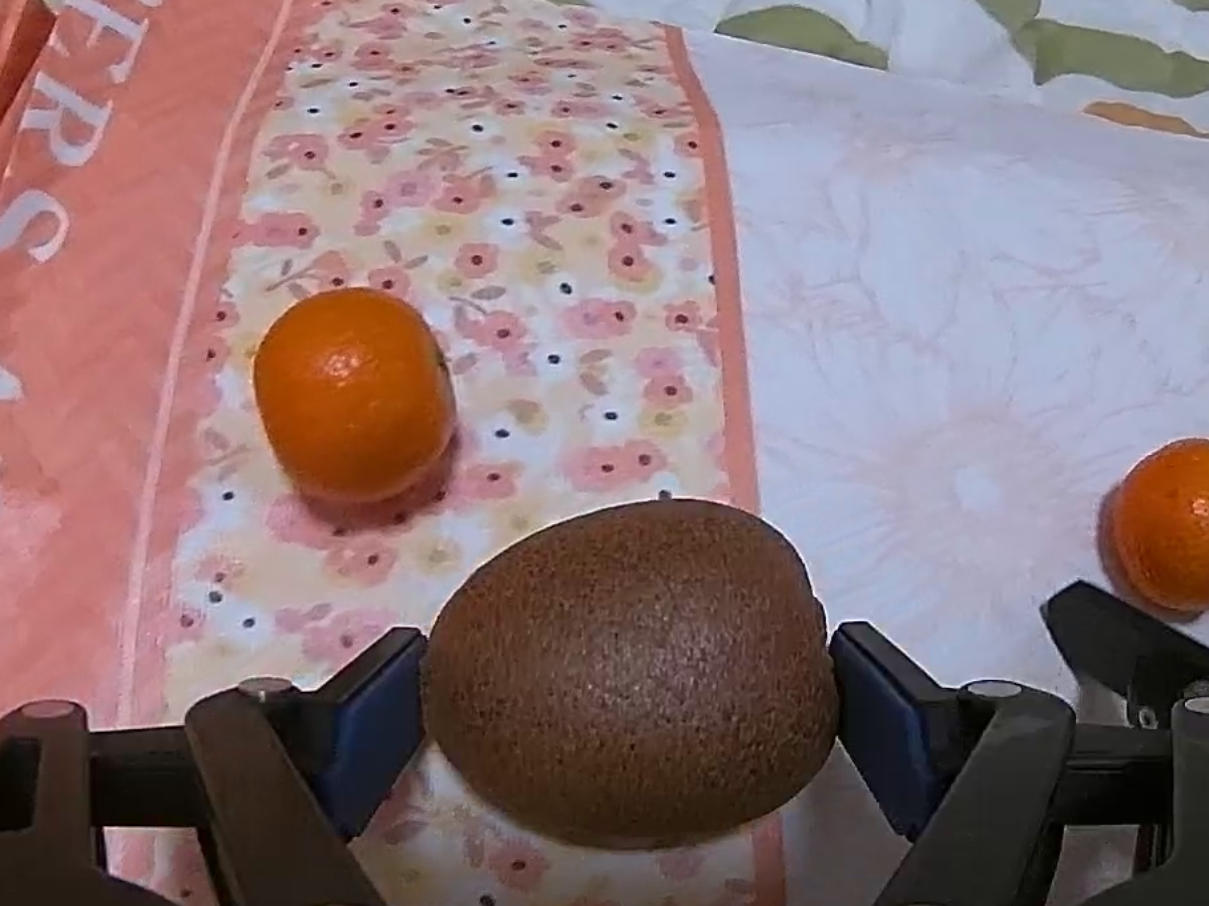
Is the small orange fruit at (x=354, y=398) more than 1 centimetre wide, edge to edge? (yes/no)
yes
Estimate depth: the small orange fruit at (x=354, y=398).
Maybe 0.156 metres.
